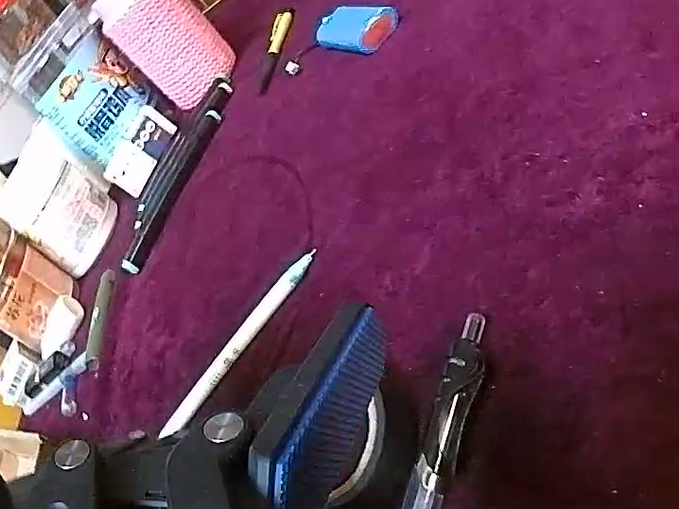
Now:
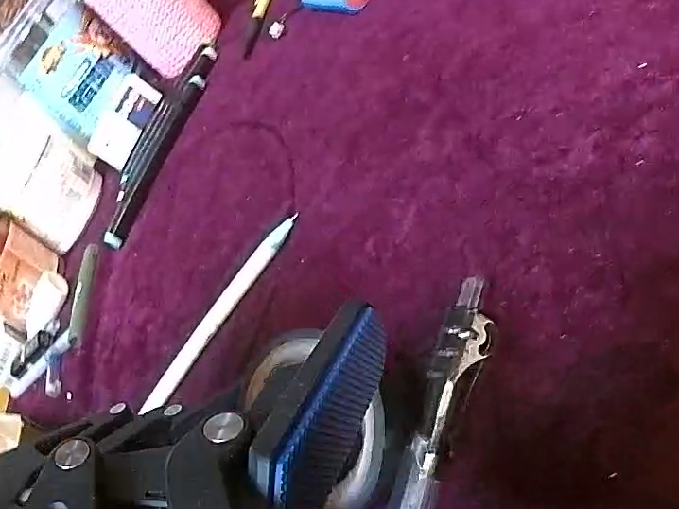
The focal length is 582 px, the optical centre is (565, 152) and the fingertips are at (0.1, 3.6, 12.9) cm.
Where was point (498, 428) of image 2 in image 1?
[508, 450]
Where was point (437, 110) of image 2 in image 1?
[451, 151]
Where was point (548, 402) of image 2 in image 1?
[554, 427]
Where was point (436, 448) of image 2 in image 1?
[442, 464]
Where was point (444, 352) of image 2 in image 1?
[450, 377]
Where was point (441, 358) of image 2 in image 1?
[447, 382]
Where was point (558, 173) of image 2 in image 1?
[566, 215]
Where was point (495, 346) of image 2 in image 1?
[503, 374]
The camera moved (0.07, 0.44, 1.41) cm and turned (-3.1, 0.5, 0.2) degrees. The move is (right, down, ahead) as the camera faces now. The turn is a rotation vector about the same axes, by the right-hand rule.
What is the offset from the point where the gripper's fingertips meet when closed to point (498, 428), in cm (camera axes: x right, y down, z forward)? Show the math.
Same point in image 1: (508, 450)
Lens distortion: too large to triangulate
Depth ≈ 14.7 cm
Right of the camera ≈ -1.8 cm
Down from the camera ≈ 7.6 cm
From the fingertips = (right, down, depth) - fingertips = (-1.8, 7.6, 14.7) - (0.1, 3.6, 12.9) = (-1.9, 4.0, 1.8) cm
Between the fingers? no
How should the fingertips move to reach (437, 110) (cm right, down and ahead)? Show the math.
Same point in image 1: (451, 151)
Lens distortion: too large to triangulate
Depth ≈ 24.2 cm
Right of the camera = (x - centre x) × depth / focal length = (437 - 565) × 24.2 / 582 = -5.3 cm
Down from the camera = (y - centre y) × depth / focal length = (110 - 152) × 24.2 / 582 = -1.7 cm
From the fingertips = (right, down, depth) - fingertips = (-5.3, -1.7, 24.2) - (0.1, 3.6, 12.9) = (-5.4, -5.3, 11.3) cm
Between the fingers? no
